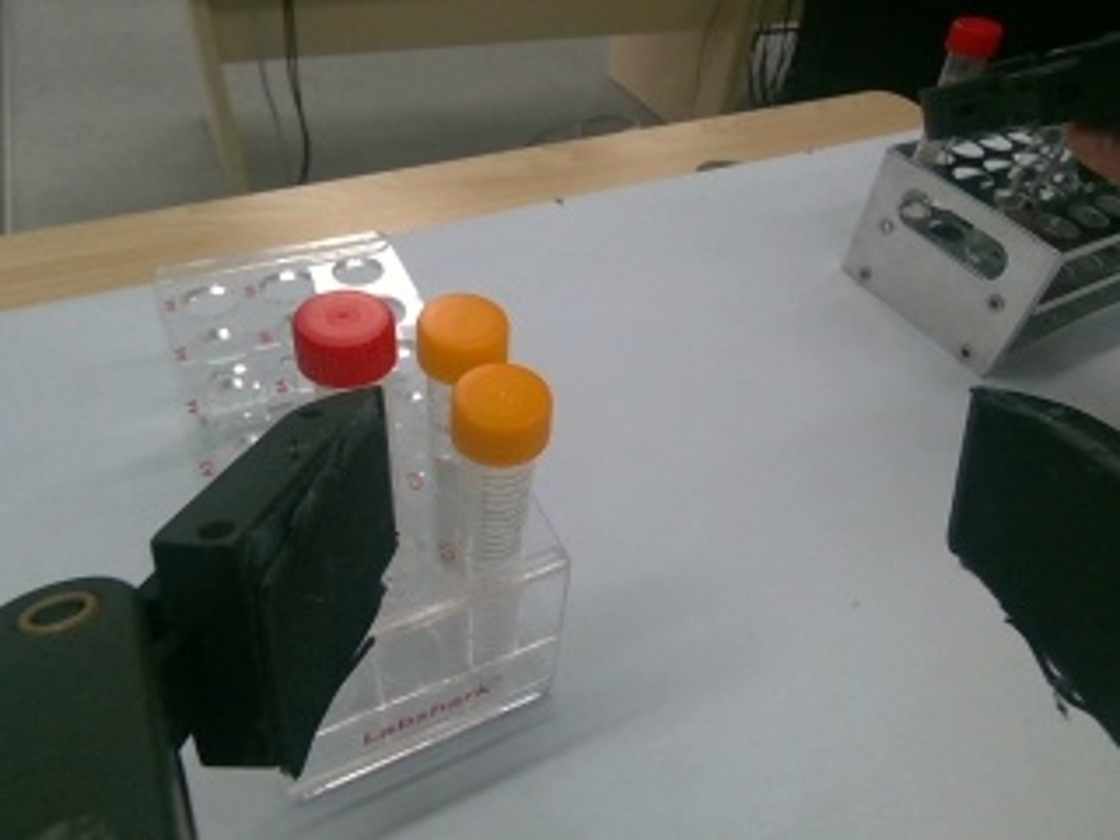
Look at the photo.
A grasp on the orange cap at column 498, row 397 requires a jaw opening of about 0.020 m.
